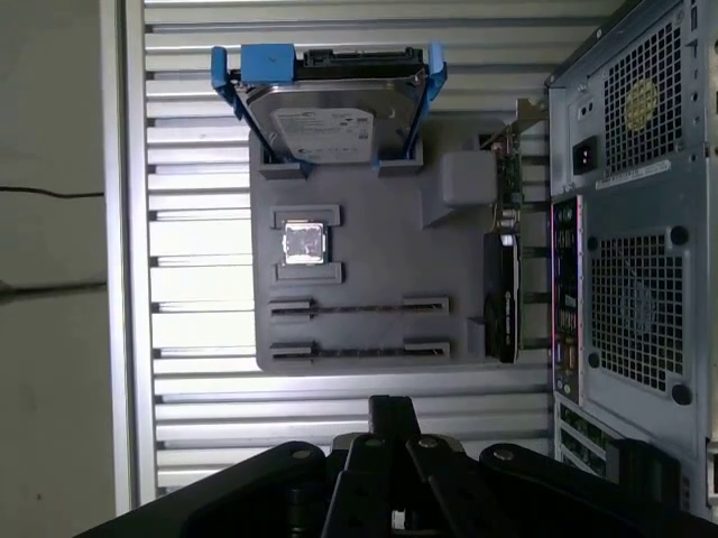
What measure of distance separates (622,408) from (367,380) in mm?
188

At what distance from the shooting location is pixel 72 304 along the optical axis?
1171 millimetres

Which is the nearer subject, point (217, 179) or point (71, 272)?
point (217, 179)

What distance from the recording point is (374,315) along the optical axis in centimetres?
37.0

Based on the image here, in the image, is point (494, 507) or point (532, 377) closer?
point (494, 507)

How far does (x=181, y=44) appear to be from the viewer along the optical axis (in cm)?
37.6

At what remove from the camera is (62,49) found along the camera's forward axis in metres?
1.182

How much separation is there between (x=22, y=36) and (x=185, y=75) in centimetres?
119.5

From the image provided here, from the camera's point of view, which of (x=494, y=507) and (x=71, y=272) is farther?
(x=71, y=272)

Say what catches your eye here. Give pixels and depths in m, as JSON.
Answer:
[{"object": "grey holder", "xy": [359, 224], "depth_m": 0.370}, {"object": "processor chip", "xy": [302, 240], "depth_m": 0.359}, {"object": "expansion card", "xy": [502, 304], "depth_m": 0.303}, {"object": "hard drive", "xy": [325, 123], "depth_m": 0.274}]

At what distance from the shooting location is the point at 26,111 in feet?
3.876

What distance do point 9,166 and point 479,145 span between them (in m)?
1.353

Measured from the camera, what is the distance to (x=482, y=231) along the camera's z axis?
37.2 cm

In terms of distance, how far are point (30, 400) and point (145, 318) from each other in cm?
110.6

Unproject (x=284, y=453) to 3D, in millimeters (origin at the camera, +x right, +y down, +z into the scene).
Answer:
(-18, 43, 107)

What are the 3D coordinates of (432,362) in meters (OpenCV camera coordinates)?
(0.061, 0.074, 0.371)

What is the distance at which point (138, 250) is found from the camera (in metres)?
0.376

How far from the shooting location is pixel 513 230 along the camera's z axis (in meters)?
0.305
